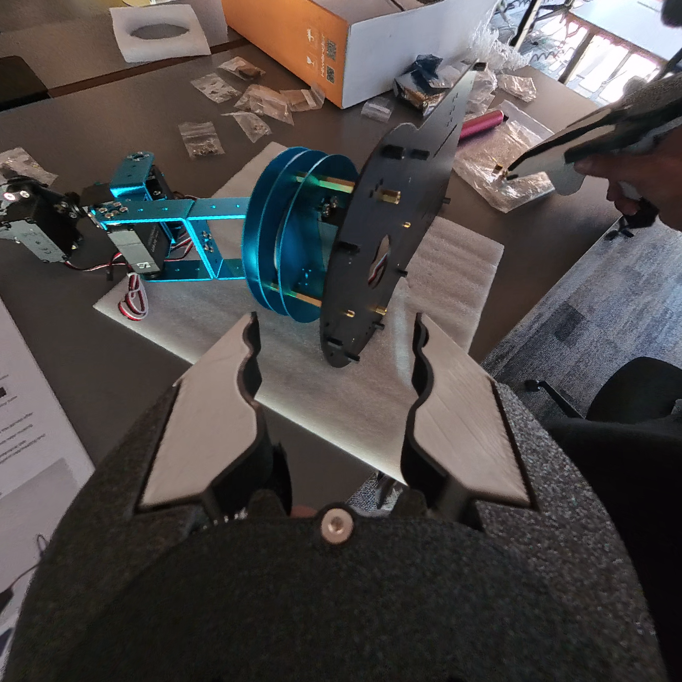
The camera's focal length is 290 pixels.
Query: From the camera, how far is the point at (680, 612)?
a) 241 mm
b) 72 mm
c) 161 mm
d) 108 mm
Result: c
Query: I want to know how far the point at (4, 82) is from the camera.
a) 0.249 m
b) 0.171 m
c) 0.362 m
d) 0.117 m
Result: c
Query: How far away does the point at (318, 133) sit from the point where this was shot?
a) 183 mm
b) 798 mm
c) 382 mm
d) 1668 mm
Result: c
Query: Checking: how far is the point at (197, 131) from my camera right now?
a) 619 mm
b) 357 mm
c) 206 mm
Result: b
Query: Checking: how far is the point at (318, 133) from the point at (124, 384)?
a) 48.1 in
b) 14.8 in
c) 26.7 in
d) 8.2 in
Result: b
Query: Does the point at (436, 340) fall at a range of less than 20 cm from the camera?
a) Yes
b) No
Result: a
